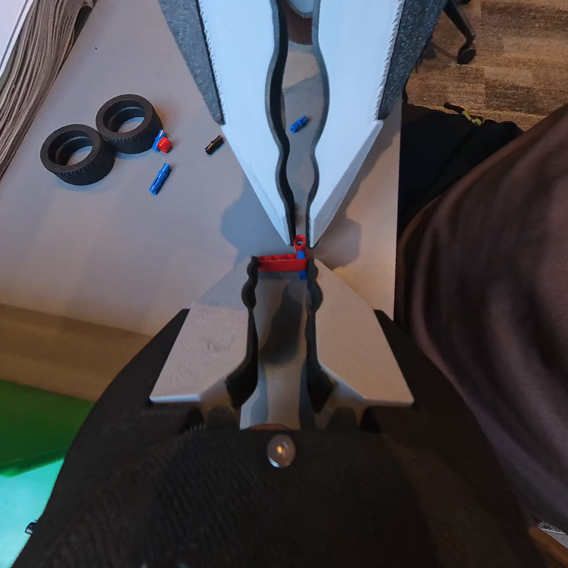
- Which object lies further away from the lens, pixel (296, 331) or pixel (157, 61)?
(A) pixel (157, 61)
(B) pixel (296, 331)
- (A)
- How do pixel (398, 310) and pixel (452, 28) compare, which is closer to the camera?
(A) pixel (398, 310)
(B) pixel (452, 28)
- (A)
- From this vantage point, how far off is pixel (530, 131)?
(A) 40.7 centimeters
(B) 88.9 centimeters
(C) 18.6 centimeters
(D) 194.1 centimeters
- (C)
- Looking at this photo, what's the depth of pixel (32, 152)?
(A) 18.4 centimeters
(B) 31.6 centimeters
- (A)
